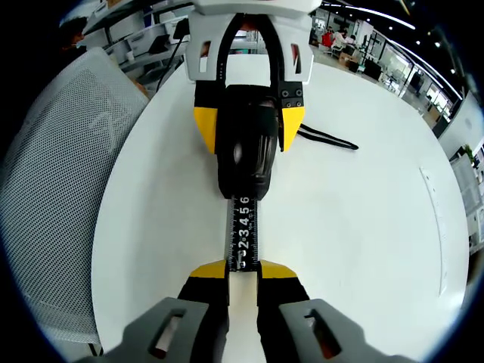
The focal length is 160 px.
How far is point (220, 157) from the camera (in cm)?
12.0
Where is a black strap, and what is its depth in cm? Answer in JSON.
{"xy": [327, 139], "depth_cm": 18.4}
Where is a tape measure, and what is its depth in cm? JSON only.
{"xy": [243, 256], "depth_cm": 11.5}
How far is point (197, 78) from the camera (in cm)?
9.7
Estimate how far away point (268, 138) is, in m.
0.099
